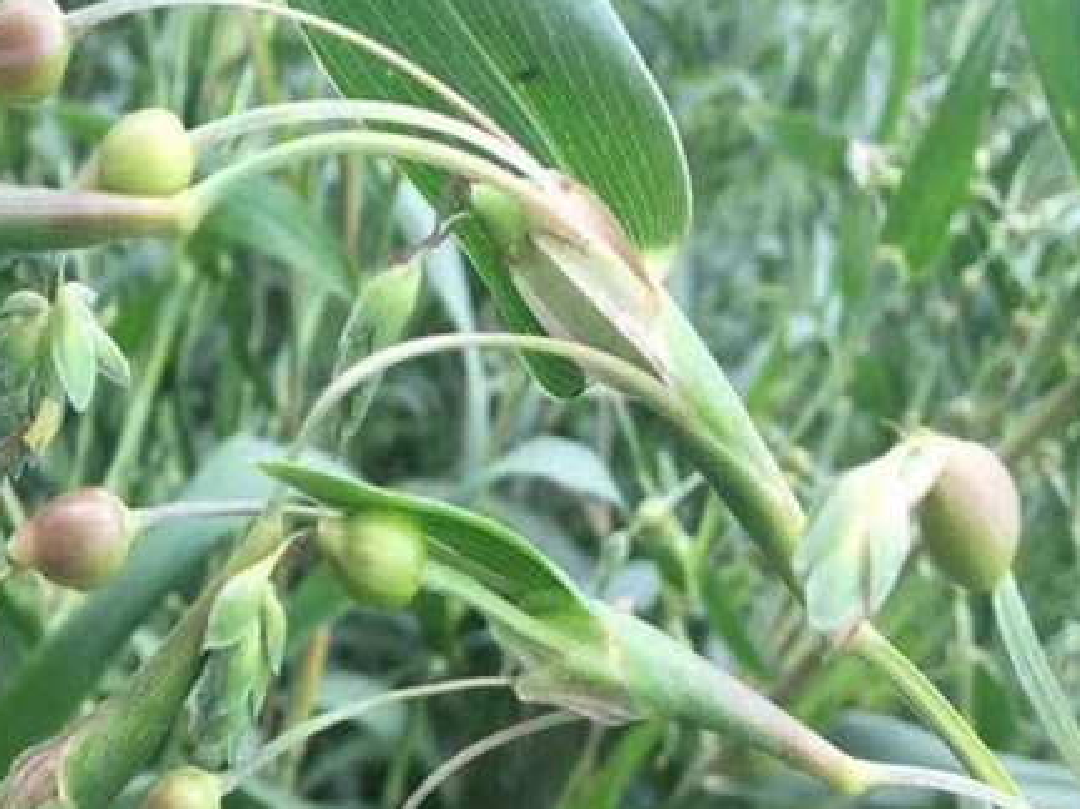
Measured from the camera, the thin stalk at (286, 16) is 17.7 centimetres away.
